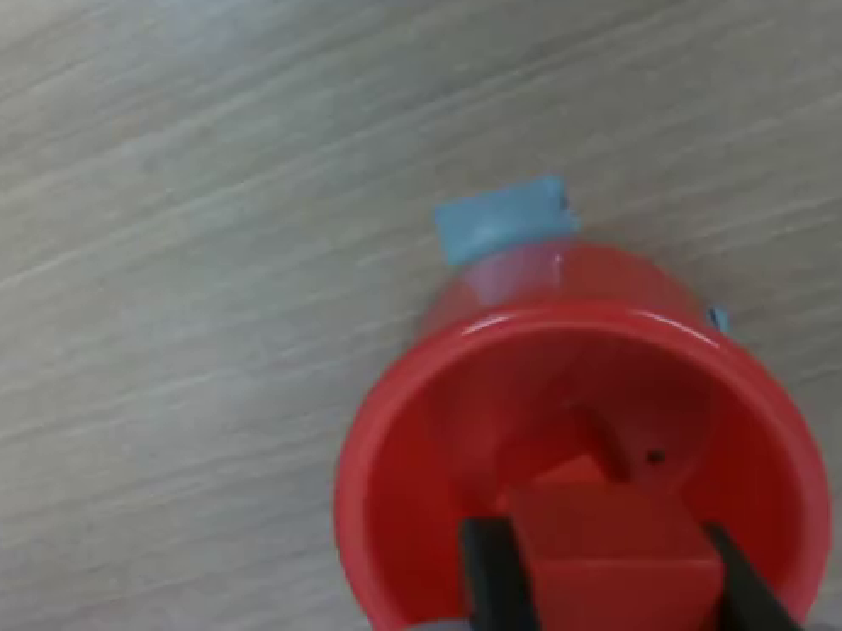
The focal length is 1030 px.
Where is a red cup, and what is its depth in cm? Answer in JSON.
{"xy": [566, 363], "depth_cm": 26.8}
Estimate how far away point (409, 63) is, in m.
0.26
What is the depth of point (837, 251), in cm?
25.7
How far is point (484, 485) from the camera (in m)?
0.28
